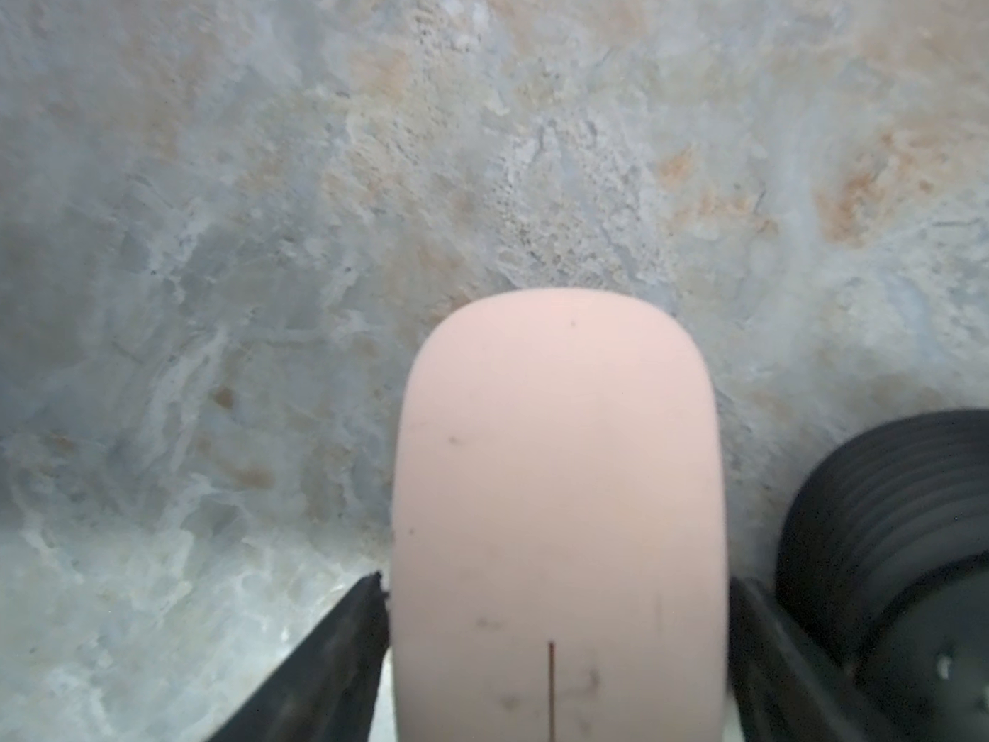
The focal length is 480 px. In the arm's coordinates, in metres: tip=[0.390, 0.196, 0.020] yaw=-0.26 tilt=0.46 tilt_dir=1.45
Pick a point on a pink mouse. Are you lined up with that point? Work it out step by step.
Pink mouse: at (557, 498)
Where the gripper would land: (568, 605)
Offset right in the picture: about -0.001 m
Offset up in the picture: about 0.027 m
Picture right, in the arm's axes = (cos(yaw), sin(yaw)) = (cos(-0.26), sin(-0.26)) = (0.966, -0.257)
Picture up, in the arm's axes = (-sin(yaw), cos(yaw)) = (0.257, 0.966)
Move = offset right * picture right + offset up * picture up = -0.001 * (0.966, -0.257) + 0.027 * (0.257, 0.966) = (0.006, 0.026) m
New position = tip + move = (0.390, 0.196) + (0.006, 0.026) = (0.396, 0.222) m
Distance to move = sqrt(0.006^2 + 0.026^2) = 0.027 m
Lined up (within 0.02 m)? 0.027 >= 0.02, so no
